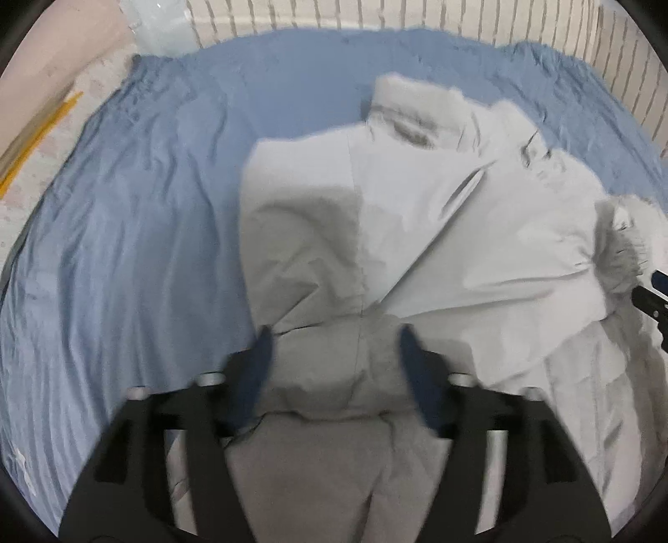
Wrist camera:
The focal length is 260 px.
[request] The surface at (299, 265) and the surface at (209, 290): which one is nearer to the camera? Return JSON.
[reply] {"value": "surface at (299, 265)"}
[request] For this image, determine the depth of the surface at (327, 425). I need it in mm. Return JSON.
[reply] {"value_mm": 111}
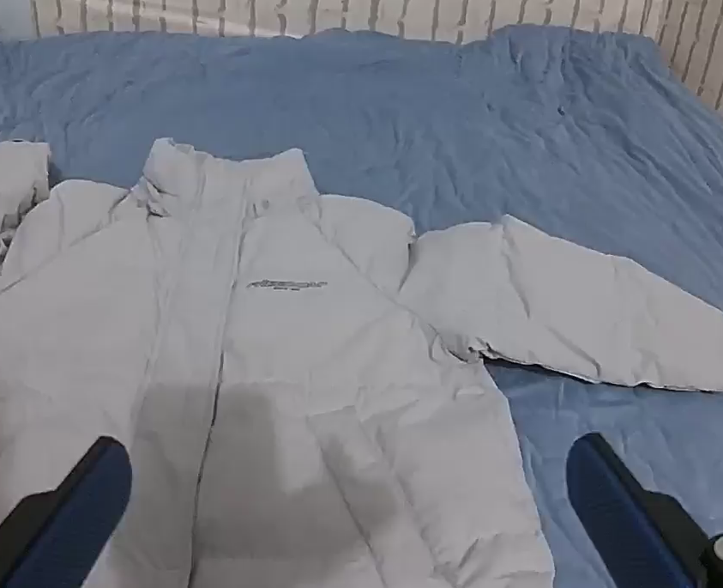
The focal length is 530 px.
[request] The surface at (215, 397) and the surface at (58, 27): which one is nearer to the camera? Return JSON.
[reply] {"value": "surface at (215, 397)"}
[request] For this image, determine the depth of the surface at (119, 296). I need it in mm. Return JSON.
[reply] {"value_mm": 451}
